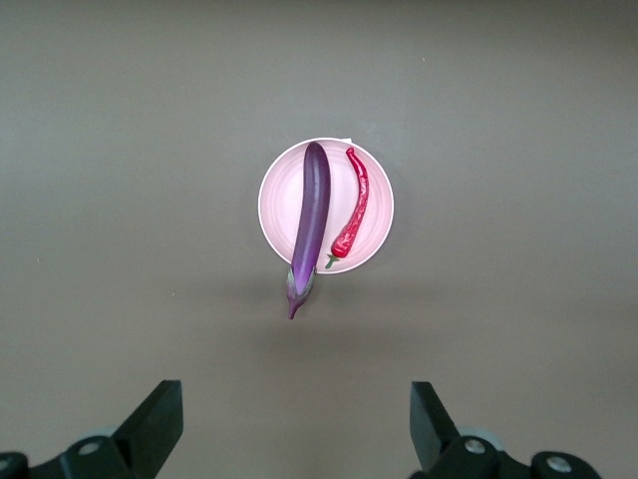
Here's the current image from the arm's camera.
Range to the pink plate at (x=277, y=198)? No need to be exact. 58 cm
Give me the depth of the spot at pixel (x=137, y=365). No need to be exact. 63 cm
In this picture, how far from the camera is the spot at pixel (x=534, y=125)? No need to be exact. 56 cm
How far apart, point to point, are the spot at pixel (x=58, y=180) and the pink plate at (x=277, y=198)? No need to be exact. 35 cm
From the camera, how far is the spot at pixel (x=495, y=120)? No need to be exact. 57 cm
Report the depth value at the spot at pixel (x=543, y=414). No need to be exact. 60 cm
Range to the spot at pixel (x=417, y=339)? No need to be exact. 60 cm
